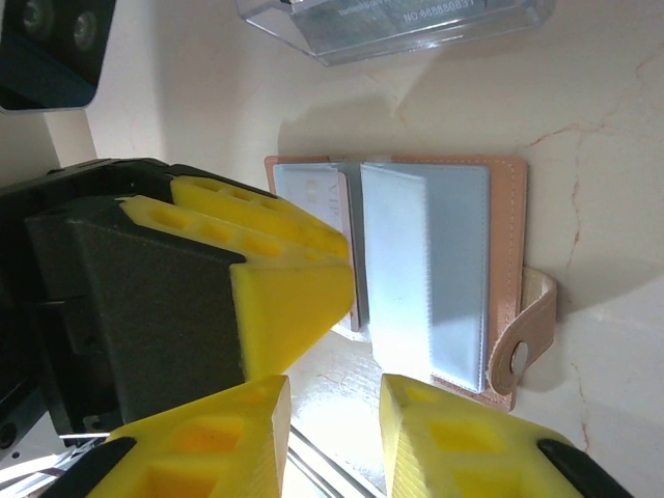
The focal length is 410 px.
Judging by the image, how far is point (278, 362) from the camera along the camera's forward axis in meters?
0.101

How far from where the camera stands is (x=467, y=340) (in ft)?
0.540

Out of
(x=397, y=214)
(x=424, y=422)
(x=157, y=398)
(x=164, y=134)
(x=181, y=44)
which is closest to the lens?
(x=424, y=422)

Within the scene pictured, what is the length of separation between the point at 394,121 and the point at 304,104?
0.063 m

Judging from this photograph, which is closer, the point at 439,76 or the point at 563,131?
the point at 563,131

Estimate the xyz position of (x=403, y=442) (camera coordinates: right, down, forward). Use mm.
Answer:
(12, 32, 67)

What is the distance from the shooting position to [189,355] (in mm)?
95

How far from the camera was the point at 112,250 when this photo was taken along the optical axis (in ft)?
0.287

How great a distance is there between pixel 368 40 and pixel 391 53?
13mm

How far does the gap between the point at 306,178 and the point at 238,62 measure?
0.323ft

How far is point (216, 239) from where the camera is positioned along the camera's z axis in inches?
4.10

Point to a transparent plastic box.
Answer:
[399,23]

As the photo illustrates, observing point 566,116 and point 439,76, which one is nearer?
point 566,116

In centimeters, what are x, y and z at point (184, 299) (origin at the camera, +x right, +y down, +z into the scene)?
(-3.3, 1.1, 9.1)

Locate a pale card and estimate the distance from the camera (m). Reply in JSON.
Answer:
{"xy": [313, 202], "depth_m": 0.217}

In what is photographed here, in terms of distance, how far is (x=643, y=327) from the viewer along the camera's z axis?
12.3cm

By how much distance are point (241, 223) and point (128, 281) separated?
0.162 feet

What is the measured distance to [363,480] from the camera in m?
0.275

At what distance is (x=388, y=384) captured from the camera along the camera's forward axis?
0.275 ft
